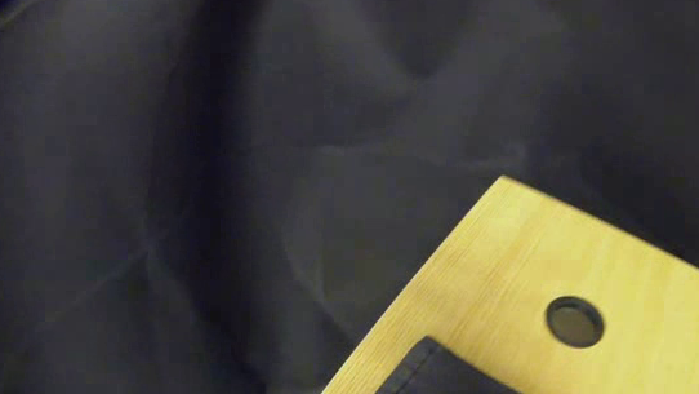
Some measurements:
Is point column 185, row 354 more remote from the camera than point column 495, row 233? yes
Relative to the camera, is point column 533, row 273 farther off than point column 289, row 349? no
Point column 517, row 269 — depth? 33.9cm
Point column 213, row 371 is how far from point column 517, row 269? 63.2cm
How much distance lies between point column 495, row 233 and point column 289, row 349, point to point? 57.8cm
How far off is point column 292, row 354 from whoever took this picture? 79.0cm
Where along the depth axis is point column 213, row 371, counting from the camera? 70.6cm
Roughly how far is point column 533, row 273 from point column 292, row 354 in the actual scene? 60.9cm
